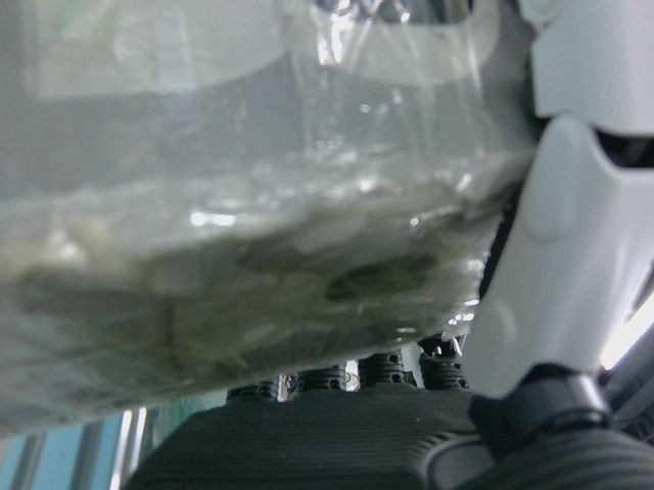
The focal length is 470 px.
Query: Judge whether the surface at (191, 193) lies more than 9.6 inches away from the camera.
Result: no
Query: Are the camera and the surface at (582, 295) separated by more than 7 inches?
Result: no
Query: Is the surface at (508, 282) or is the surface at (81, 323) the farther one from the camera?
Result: surface at (81, 323)
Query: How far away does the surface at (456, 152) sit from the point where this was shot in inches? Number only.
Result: 5.6
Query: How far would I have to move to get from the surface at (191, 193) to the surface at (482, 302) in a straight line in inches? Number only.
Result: 3.5
